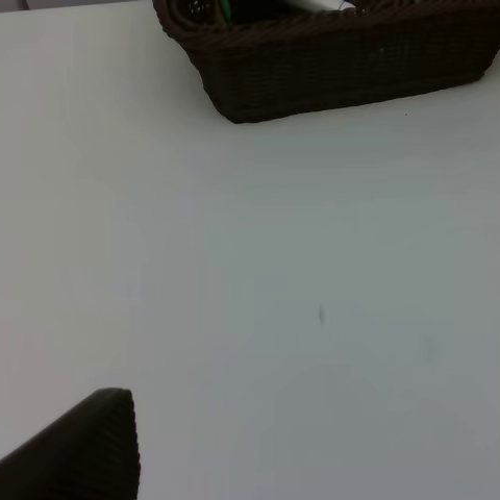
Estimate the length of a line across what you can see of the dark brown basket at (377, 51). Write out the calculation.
True size ≈ 24.7 cm
Edges: (192, 61), (492, 61)
Size in pixels = 492 - 192 = 300 px
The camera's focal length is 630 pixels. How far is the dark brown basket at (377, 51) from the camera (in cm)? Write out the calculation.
Depth = focal length * true size / size in pixels = 630 * 24.7 / 300 = 51.9 cm
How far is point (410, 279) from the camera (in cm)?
43.9
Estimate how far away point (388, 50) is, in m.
0.490
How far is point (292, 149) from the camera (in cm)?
51.5
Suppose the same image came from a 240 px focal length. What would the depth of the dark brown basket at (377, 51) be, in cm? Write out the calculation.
Depth = focal length * true size / size in pixels = 240 * 24.7 / 300 = 19.8 cm
